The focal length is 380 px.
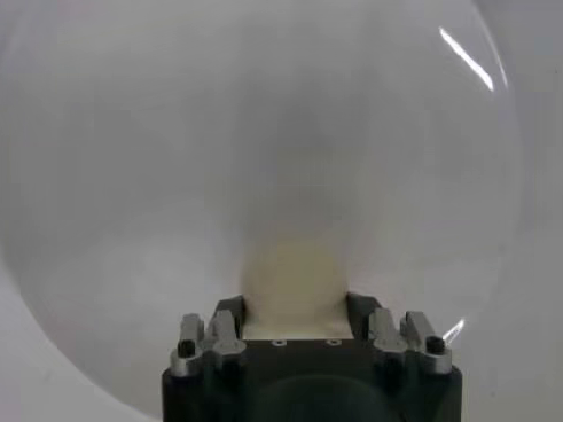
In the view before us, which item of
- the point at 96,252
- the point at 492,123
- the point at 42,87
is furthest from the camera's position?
the point at 492,123

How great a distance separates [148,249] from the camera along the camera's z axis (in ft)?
0.741

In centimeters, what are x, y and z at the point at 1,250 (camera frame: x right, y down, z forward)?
(-14.9, 2.1, 19.8)

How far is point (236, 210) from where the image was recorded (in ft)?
0.778

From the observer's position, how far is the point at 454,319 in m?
0.266

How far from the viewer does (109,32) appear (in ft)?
0.665

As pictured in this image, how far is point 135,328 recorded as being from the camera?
0.740 feet

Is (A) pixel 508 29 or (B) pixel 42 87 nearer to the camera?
(B) pixel 42 87

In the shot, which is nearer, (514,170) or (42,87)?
(42,87)

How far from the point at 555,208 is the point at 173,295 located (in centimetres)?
29.2

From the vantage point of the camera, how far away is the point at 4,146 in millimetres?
193

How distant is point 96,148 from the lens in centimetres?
21.3

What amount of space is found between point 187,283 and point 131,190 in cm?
6.5

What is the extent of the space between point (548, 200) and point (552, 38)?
11.9 cm

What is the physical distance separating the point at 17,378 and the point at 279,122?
223 millimetres

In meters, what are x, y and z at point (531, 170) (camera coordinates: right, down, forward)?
(0.188, -0.031, 0.283)

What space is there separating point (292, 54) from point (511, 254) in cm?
22.1

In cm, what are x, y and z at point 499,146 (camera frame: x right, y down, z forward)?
(14.4, -4.3, 24.9)

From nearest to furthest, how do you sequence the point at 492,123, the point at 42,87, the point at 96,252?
the point at 42,87, the point at 96,252, the point at 492,123

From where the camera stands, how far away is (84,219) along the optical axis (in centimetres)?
21.4

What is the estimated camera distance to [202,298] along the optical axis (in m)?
0.236

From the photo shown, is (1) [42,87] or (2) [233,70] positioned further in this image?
(2) [233,70]

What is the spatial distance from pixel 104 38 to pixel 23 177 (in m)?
0.086
